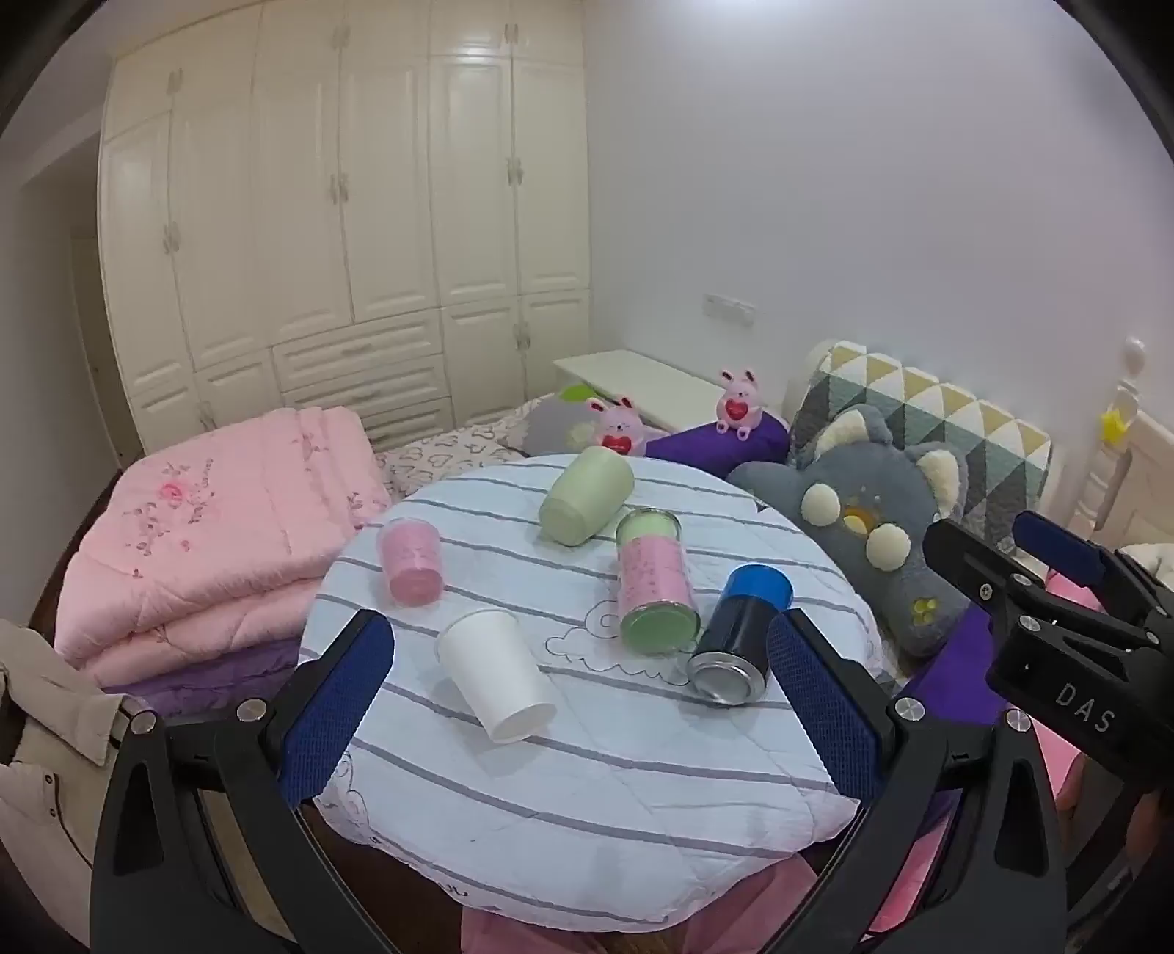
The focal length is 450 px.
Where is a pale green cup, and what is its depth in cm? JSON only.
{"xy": [585, 495], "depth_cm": 47.7}
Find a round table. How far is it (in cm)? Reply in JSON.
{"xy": [588, 793], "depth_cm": 25.3}
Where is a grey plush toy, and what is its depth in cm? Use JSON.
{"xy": [874, 514], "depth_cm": 75.6}
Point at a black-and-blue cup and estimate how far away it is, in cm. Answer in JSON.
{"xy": [742, 635], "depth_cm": 30.3}
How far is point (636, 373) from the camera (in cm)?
176.2
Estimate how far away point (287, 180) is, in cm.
123.6
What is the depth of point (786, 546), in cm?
47.4
